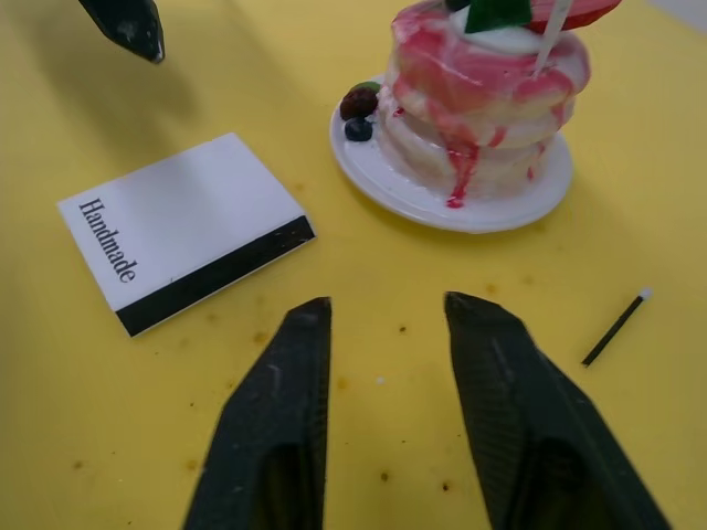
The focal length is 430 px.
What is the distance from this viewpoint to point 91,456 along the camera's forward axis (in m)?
0.15

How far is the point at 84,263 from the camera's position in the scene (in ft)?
0.62

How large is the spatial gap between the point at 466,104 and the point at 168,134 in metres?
0.16

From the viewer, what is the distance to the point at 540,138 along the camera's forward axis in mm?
183

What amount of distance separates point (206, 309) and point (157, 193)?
0.06 m

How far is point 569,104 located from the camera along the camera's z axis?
180mm

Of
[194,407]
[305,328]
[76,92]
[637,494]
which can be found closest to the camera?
[637,494]

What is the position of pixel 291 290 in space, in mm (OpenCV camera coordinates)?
(-29, 13, 190)

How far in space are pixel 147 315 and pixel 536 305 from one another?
6.53 inches

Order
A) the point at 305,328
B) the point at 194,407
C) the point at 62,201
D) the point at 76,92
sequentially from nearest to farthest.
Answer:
the point at 305,328 → the point at 194,407 → the point at 62,201 → the point at 76,92

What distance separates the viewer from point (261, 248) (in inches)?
7.45

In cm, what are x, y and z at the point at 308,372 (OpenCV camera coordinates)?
(-0.8, 1.8, 7.0)

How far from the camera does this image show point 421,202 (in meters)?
0.20

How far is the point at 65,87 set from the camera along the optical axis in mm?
254

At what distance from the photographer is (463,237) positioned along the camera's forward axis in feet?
0.71

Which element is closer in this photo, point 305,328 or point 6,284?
point 305,328

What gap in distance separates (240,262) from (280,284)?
20 mm

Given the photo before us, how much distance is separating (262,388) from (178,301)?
0.12 m

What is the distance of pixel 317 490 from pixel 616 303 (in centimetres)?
18.5

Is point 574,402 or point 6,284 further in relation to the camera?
point 6,284

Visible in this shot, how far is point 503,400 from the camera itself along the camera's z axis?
0.07 meters

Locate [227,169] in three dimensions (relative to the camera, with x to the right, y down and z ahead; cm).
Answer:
(-6.4, -4.4, 21.2)

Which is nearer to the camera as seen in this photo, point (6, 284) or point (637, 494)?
point (637, 494)
